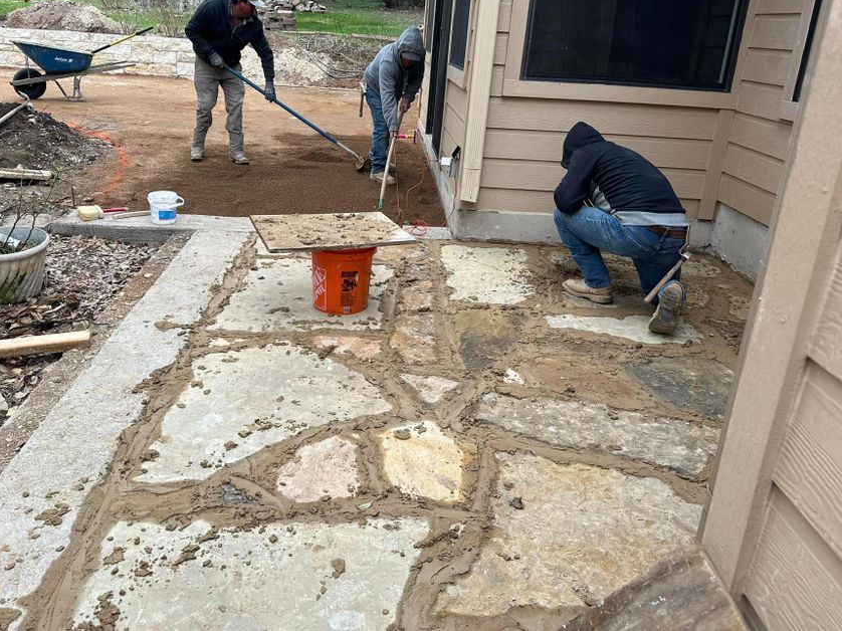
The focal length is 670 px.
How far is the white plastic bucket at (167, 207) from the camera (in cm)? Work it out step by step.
Edges: (147, 200), (184, 200)
Actual size ≈ 25.2 cm
Size in pixels = 184 - 147 = 37 px
Depth = focal length * actual size / size in pixels = 670 * 25.2 / 37 = 456.3 cm
